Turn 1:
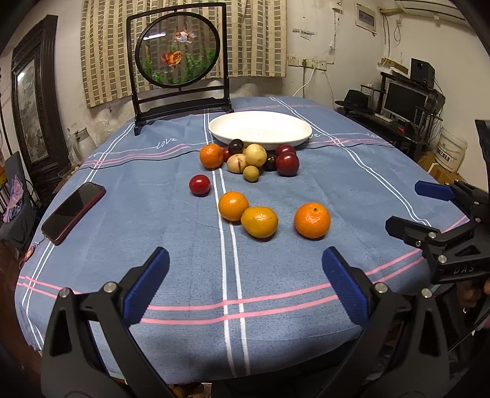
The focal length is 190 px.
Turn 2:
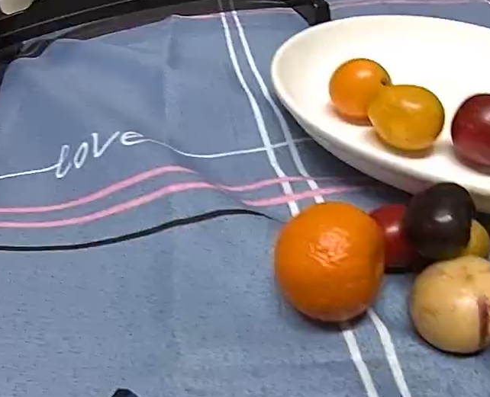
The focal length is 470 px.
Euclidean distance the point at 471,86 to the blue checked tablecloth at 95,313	299 mm
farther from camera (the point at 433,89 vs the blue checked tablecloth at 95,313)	the point at 433,89
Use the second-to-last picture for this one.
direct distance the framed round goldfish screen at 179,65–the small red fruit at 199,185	518 mm
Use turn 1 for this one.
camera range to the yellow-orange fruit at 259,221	202 mm
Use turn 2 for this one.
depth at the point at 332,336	172 mm
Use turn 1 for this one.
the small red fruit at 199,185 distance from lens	273 mm
